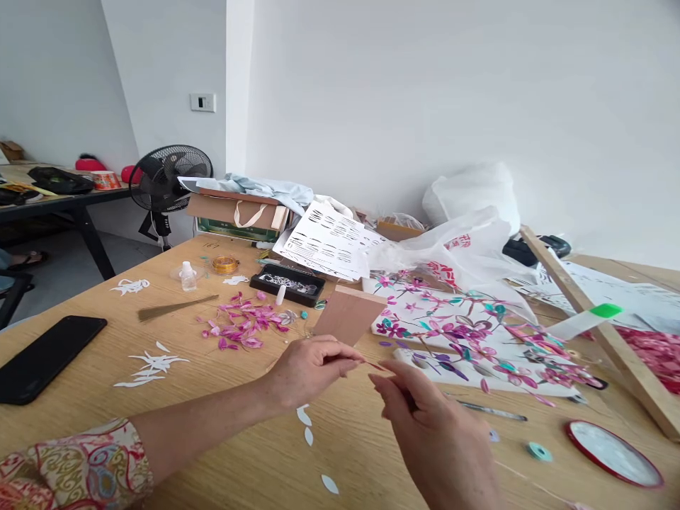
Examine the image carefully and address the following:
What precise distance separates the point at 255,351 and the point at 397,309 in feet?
1.080

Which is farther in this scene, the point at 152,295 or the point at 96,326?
the point at 152,295

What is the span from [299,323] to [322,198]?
548mm

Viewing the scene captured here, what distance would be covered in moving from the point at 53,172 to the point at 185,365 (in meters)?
1.367

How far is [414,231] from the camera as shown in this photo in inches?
33.31

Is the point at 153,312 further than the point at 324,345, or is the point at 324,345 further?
the point at 153,312

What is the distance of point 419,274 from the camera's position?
0.771 m

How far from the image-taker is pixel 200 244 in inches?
24.07

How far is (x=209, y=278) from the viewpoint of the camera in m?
0.478

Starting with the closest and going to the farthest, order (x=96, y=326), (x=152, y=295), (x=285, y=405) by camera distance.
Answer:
(x=285, y=405) < (x=96, y=326) < (x=152, y=295)

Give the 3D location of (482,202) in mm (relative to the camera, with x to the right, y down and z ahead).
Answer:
(473, -249, 1006)

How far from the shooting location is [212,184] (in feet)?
1.727

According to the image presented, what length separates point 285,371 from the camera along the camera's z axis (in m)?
0.214

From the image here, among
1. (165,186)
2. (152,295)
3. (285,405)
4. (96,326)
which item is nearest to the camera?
(285,405)

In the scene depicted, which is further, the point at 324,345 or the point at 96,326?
the point at 96,326

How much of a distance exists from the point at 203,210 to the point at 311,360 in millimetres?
609

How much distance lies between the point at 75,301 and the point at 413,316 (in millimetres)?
704

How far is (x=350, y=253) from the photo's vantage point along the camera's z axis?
0.685 metres

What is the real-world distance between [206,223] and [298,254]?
1.263ft

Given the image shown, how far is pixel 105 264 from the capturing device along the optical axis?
0.953 metres

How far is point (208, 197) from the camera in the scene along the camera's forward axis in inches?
22.24

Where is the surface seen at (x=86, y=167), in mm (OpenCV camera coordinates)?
(-1489, -721, 919)

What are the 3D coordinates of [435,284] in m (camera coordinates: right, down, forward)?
(0.243, 0.108, 0.736)
